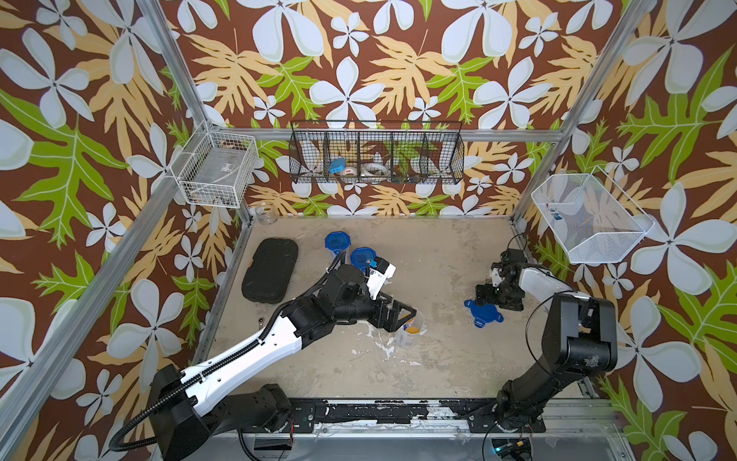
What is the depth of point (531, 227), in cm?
117.3
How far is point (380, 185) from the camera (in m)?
1.144
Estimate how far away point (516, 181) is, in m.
1.128
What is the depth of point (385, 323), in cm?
60.9
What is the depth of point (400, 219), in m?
1.249
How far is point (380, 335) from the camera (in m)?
0.903
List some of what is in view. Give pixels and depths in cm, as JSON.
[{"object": "glass jar corner", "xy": [267, 213], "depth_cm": 124.3}, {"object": "black rubber mat", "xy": [266, 277], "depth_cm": 96.4}]
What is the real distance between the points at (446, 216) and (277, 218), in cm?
75.8
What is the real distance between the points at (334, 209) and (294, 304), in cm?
76.0
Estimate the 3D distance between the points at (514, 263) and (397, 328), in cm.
36.2
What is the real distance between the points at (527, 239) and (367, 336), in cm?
80.8
